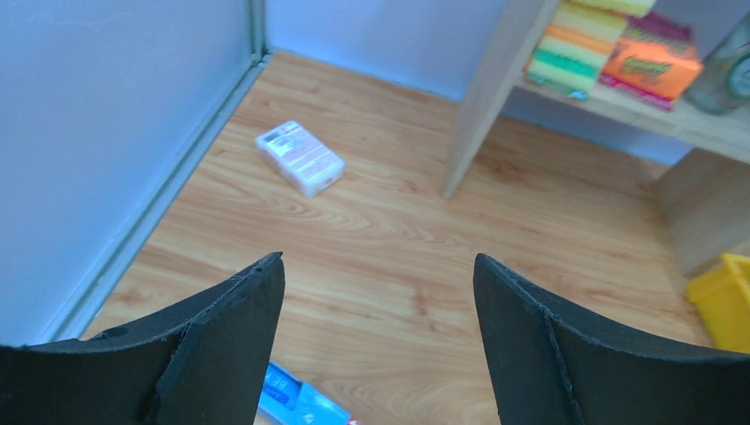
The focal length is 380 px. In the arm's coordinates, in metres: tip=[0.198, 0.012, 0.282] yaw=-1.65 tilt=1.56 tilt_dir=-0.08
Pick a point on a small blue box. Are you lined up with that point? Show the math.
Small blue box: at (295, 405)
Where the gripper would land if lowered straight down: (326, 403)
Gap right in the image ≈ -0.026 m
Gap up in the image ≈ -0.003 m
Image right, in the arm's axes = (cos(yaw), sin(yaw)) = (cos(-1.65), sin(-1.65)) = (-0.079, -0.997)
Image up, in the arm's axes = (-sin(yaw), cos(yaw)) = (0.997, -0.079)
Move = gap right × image right + gap up × image up = -0.026 × (-0.079, -0.997) + (-0.003) × (0.997, -0.079) = (-0.001, 0.026) m
New position = tip + move = (0.198, 0.012) + (-0.001, 0.026) = (0.197, 0.038) m
Length of the move = √((-0.001)² + 0.026²) = 0.026 m
Lined up (within 0.02 m)? 0.026 ≥ 0.02, so no
